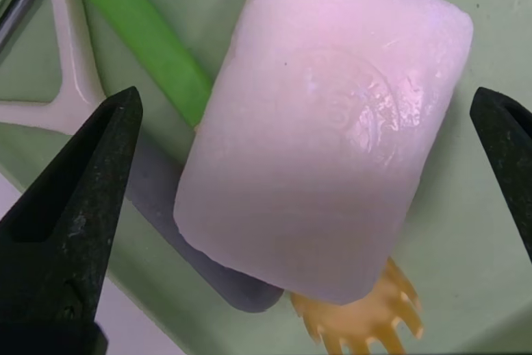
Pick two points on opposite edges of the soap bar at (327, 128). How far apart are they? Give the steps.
Real span ≈ 5.6 cm
Opposite edges: (214, 85), (423, 166)
Span in pixels = √((423 - 214)² + (166 - 85)²) = 224 px
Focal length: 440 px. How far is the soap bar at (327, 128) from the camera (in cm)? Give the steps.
Distance from the camera = focal length · real span / span in pixels = 440 · 5.6 / 224 = 11.0 cm
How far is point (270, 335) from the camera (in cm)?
17.5
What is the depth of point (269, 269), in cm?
11.7
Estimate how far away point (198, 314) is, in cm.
17.9
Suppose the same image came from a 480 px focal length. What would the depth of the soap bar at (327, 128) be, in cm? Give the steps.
Distance from the camera = focal length · real span / span in pixels = 480 · 5.6 / 224 = 12.0 cm
